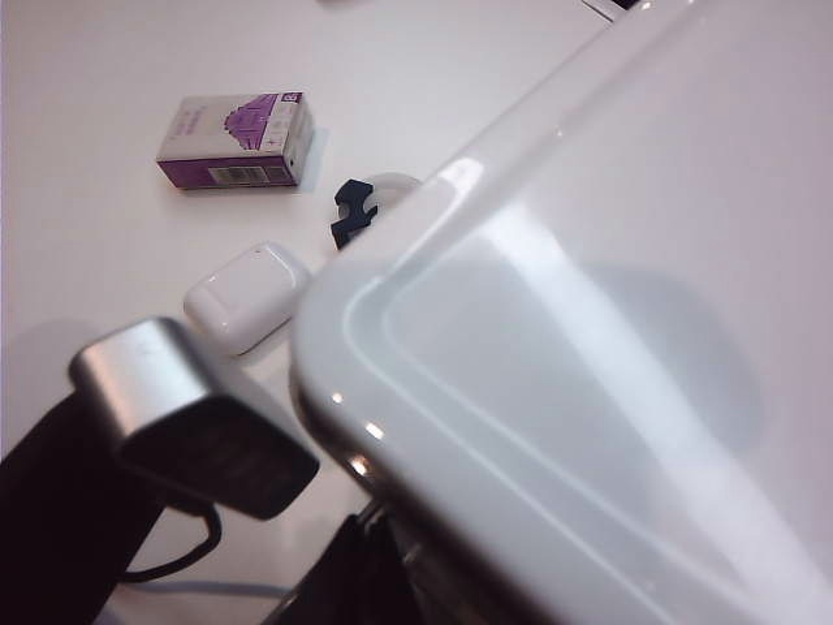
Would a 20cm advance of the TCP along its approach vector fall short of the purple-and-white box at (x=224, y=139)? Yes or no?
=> yes
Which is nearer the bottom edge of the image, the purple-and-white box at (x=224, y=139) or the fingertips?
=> the fingertips
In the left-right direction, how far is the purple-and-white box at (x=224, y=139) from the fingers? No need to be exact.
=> 11cm left
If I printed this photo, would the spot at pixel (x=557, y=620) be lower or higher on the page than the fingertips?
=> lower
